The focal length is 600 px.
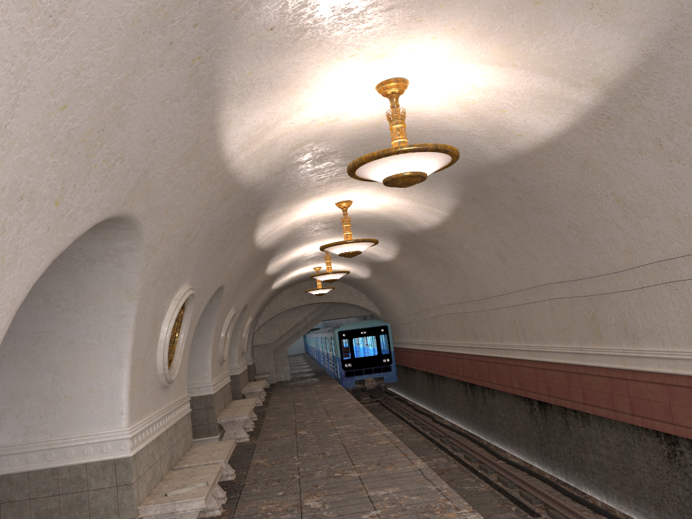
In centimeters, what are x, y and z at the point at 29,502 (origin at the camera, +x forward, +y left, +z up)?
(531, 280, -215)

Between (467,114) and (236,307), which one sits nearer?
(467,114)

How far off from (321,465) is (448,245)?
4.89 meters

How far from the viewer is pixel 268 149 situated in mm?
5918

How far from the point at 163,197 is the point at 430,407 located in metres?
15.5

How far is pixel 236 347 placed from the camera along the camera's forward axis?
1736 centimetres

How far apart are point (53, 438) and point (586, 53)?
18.2 feet

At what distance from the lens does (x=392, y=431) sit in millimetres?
17014

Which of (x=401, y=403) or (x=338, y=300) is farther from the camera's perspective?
(x=338, y=300)

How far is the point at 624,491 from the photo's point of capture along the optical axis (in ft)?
25.9

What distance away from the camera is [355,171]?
5.33 m

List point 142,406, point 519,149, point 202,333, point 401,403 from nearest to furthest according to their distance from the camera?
1. point 142,406
2. point 519,149
3. point 202,333
4. point 401,403

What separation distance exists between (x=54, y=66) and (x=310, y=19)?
186cm

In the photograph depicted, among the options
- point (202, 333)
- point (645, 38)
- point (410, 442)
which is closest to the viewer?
point (645, 38)

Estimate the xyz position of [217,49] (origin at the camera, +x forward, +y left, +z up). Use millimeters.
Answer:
(3536, 756, 1238)

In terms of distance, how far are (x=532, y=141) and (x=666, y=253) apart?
174 cm

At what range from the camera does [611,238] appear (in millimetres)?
6749

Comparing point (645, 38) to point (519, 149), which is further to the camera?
point (519, 149)

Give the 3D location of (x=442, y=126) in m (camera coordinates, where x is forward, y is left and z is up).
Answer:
(6.56, -1.05, 1.45)

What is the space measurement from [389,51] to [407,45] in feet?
0.50

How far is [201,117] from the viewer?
4175mm

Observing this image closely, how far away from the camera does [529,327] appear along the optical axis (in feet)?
33.0

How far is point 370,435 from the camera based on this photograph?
10426 mm
